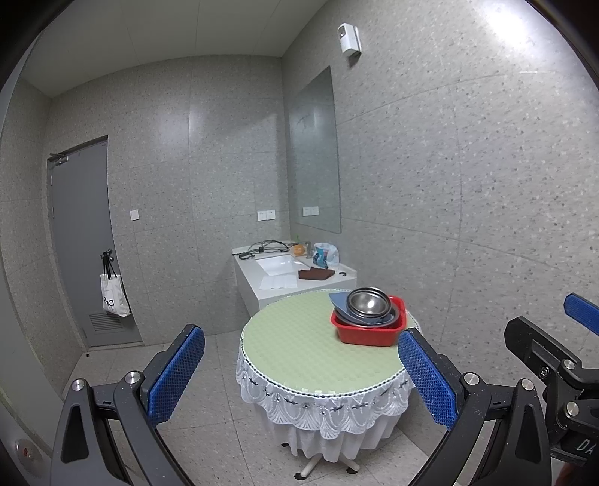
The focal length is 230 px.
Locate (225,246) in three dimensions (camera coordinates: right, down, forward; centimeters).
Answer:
(-69.9, -10.4, 203.8)

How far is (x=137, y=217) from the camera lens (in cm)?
165.0

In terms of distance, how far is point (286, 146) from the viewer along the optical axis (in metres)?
1.996

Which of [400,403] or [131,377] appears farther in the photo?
[400,403]

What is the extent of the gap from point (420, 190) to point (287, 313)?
70.3cm

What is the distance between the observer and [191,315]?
6.728 ft

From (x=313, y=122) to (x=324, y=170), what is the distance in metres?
0.394

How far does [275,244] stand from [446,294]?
1.615m

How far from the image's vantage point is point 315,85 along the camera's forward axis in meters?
1.314

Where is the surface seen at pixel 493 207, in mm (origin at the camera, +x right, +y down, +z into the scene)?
(595, -159, 527)

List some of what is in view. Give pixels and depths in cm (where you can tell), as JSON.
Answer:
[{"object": "hanging tote bag", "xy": [114, 297], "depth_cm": 158.0}, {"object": "white sink counter", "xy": [283, 272], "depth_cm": 150.4}, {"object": "red plastic basin", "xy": [369, 328], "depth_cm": 59.0}, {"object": "green cloth", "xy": [299, 348], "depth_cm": 63.6}, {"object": "brown cloth", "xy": [315, 275], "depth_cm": 136.6}, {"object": "grey door", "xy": [80, 239]}]

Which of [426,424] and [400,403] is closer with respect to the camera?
[400,403]

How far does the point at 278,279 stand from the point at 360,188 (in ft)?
2.313

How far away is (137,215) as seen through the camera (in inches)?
64.67

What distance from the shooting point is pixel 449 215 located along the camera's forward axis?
70.0 centimetres

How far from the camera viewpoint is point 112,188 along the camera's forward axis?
4.864 feet

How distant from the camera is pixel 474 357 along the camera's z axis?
24.94 inches
